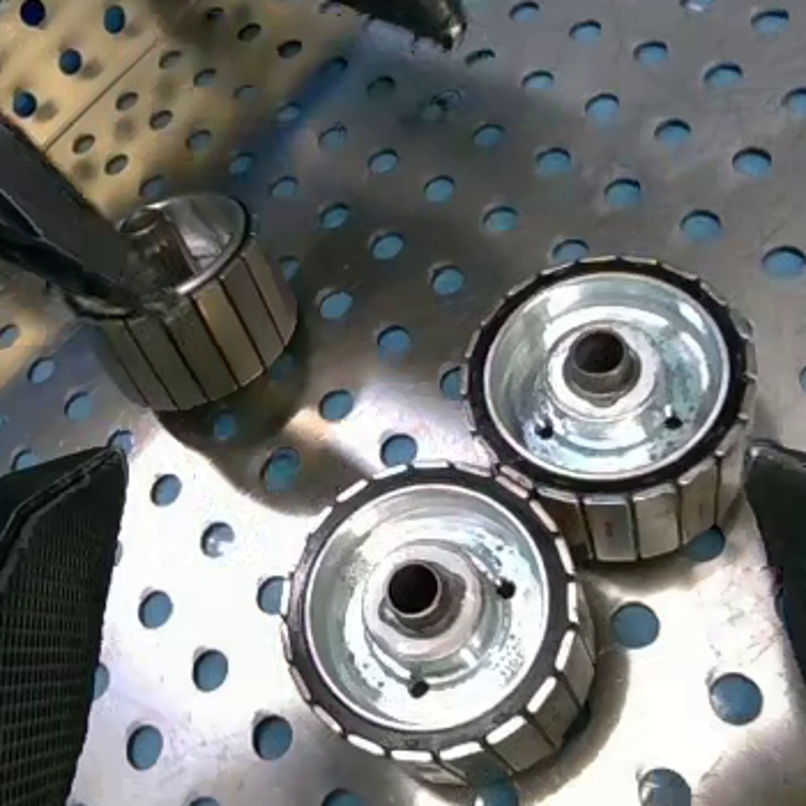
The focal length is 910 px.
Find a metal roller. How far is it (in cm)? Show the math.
Pixel: (609, 383)
Edge pixels: (521, 286), (729, 508)
Span in the image = sqrt((729 - 521)^2 + (508 - 286)^2) = 304 px
True span: about 4.2 cm
Distance from the camera = focal length * true span / span in the image = 910 * 4.2 / 304 = 12.6 cm
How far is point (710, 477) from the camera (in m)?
0.12
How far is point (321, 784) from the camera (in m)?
0.13
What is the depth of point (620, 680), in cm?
12.1
